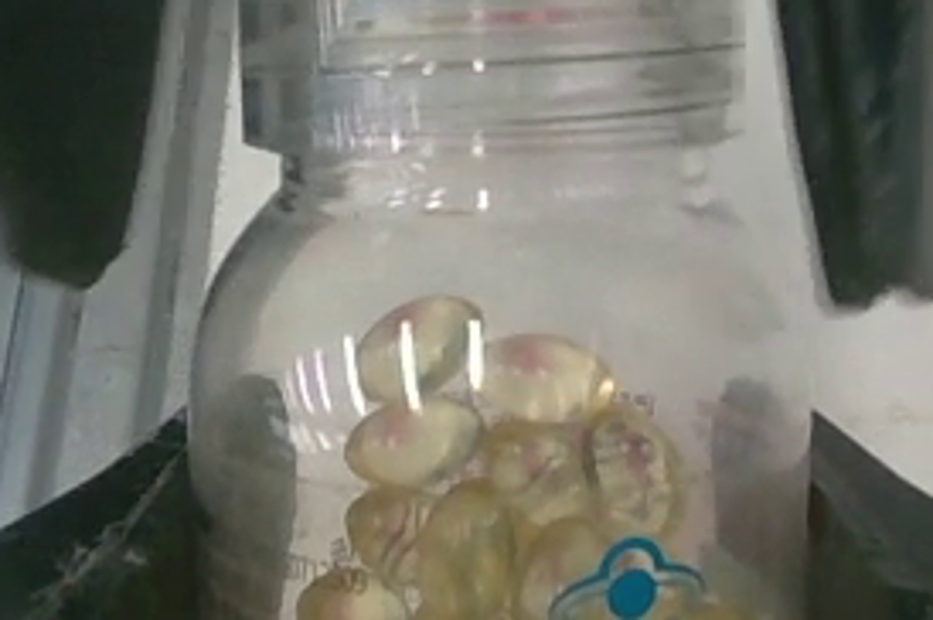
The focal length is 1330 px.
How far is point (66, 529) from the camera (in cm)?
9.8
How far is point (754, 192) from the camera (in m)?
0.400
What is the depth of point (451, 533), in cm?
8.8
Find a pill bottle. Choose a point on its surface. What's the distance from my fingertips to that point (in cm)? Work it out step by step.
Where the fingertips would meet: pixel (506, 405), depth ~ 14.9 cm
Pill bottle: pixel (502, 407), depth ~ 8.8 cm
Ahead = object depth - fingertip depth = 8.8 - 14.9 = -6.1 cm
Right of the fingertips ~ 0.0 cm
Down from the fingertips ~ -0.7 cm
Distance = sqrt(ahead**2 + right**2 + down**2) = sqrt((-6.1)**2 + 0.0**2 + (-0.7)**2) = 6.1 cm
